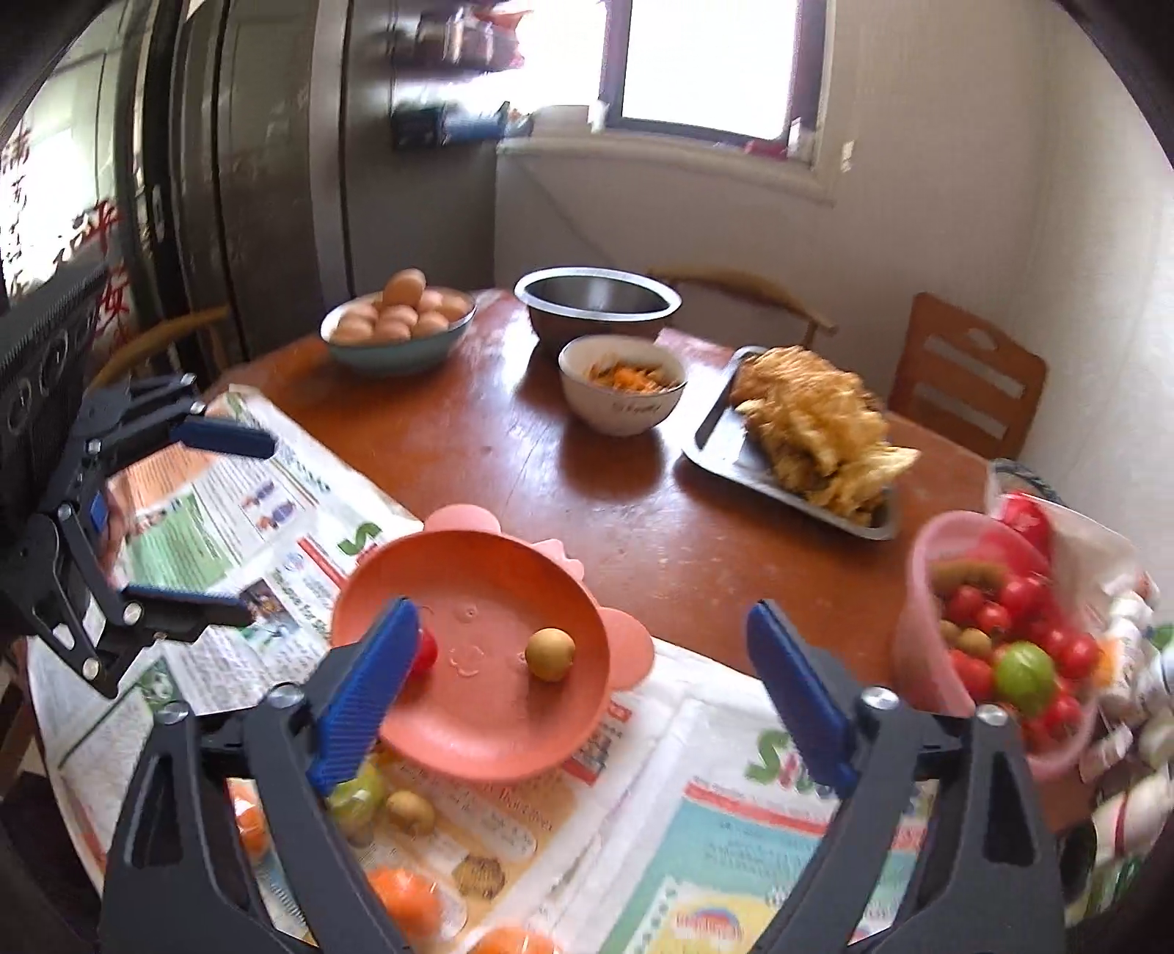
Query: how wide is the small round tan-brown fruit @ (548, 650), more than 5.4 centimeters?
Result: no
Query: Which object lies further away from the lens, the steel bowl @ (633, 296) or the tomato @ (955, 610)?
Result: steel bowl
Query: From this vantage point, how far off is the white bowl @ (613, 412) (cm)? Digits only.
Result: 35.7
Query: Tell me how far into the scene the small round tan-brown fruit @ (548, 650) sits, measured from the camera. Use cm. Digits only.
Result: 21.2
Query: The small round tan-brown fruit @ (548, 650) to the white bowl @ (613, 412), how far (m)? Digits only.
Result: 0.206
